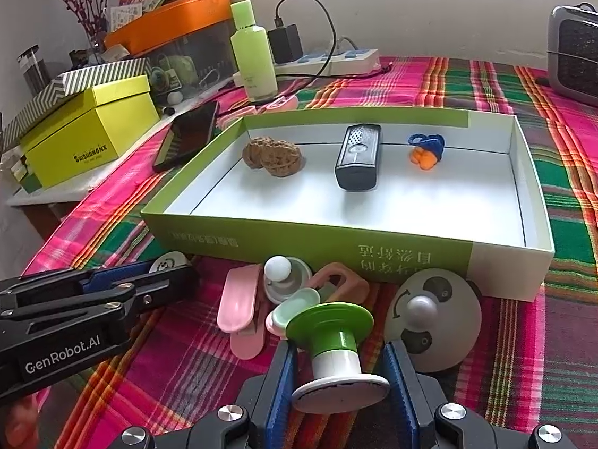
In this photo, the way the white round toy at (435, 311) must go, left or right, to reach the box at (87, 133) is left.
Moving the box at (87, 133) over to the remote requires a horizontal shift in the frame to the right.
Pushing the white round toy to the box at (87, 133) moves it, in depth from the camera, farther
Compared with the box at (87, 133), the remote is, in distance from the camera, closer.
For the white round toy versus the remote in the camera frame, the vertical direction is down.
